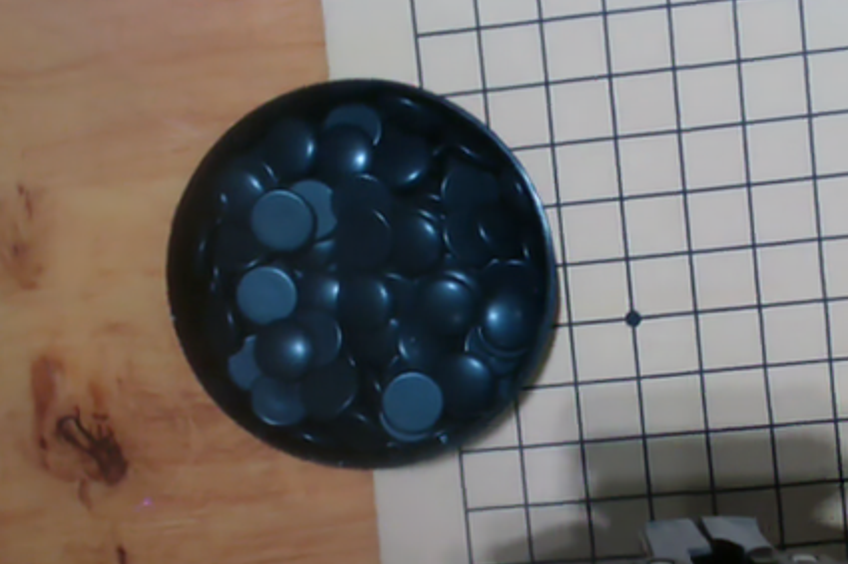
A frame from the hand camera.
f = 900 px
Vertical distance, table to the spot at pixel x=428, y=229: 0.04 metres
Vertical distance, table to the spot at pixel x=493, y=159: 0.04 metres
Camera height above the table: 0.34 metres
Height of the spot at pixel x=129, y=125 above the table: 0.00 metres
